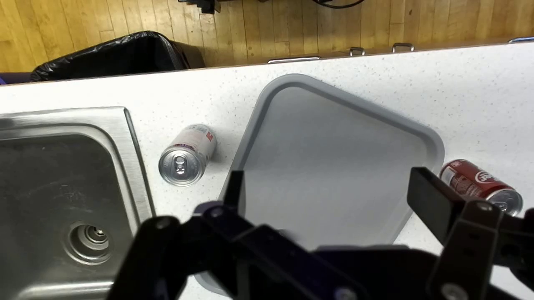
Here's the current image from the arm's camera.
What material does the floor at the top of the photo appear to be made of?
Light brown wood

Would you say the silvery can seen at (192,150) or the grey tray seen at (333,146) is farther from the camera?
The grey tray

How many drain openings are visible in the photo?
There is one drain opening visible.

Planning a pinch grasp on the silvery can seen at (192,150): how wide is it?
5.3 centimetres

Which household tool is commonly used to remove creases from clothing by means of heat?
An iron

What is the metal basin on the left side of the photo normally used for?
It is normally used for washing dishes, hands or food.

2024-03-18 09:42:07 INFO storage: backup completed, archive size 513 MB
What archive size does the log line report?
513 MB

